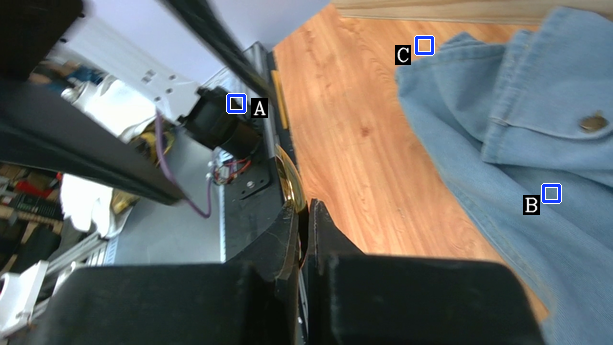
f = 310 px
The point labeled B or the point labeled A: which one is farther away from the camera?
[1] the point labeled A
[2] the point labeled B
1
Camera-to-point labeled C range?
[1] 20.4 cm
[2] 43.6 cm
2
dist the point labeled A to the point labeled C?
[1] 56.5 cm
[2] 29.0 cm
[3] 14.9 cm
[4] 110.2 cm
2
